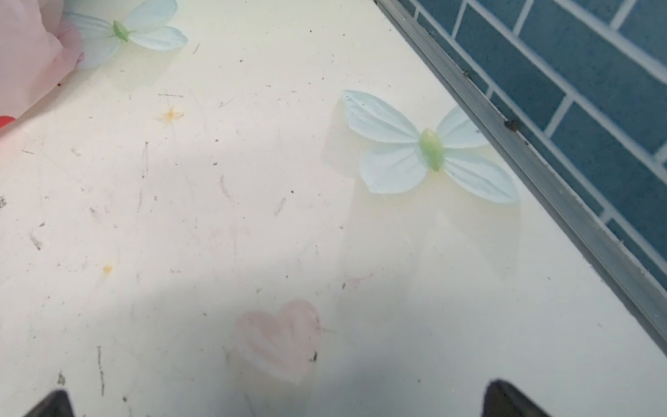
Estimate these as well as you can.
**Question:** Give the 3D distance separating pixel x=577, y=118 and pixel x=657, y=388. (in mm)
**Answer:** Approximately 167 millimeters

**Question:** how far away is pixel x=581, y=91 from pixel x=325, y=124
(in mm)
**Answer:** Approximately 171 millimeters

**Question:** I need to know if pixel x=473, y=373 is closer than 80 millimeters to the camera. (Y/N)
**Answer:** N

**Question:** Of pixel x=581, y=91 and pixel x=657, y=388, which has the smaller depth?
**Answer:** Pixel x=657, y=388

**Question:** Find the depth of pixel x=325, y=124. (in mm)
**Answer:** Approximately 262 millimeters

